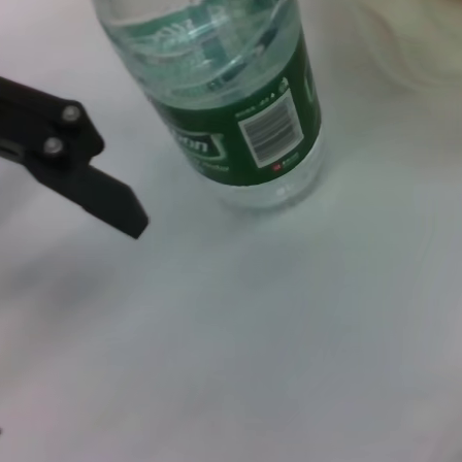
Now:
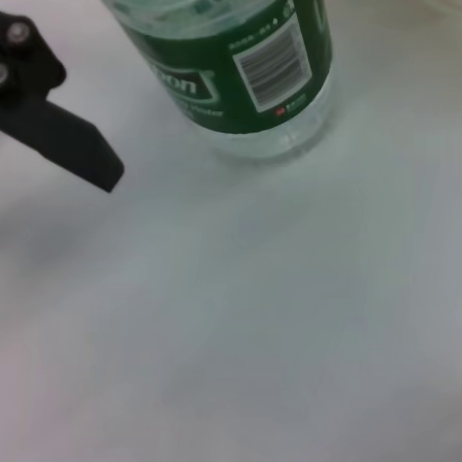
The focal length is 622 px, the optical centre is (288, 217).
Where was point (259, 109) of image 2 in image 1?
[259, 165]
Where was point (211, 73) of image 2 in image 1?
[221, 136]
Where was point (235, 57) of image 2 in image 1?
[240, 123]
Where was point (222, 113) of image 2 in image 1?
[228, 169]
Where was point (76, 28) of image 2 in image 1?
[101, 96]
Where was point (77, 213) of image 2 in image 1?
[99, 257]
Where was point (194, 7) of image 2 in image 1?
[207, 86]
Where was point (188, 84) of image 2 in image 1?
[201, 144]
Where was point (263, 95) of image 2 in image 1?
[263, 153]
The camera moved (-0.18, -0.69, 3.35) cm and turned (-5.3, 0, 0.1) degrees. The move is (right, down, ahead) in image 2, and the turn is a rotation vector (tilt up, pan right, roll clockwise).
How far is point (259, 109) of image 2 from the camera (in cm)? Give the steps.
Same point in image 1: (259, 165)
Lens distortion: small
Corrected for the turn = (259, 165) rotated by (5.3, 0, -0.1) degrees = (259, 106)
Shift in y = 106 − 109 = -3 px, too small to triangulate
Estimated depth ≈ 18.9 cm
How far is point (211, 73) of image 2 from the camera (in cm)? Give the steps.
Same point in image 1: (221, 136)
Lens distortion: small
Corrected for the turn = (221, 136) rotated by (5.3, 0, -0.1) degrees = (220, 77)
Shift in x = 220 − 211 = 9 px, too small to triangulate
Estimated depth ≈ 16.8 cm
